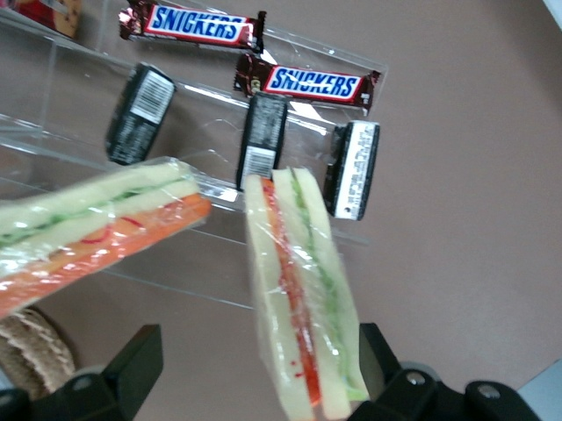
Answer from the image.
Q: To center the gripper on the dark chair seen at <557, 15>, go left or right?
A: I don't see any dark chair in this image.
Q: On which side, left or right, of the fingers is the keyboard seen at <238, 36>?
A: I can't answer that: there isn't a keyboard in the photo.
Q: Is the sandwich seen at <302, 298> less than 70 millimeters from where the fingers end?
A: Yes
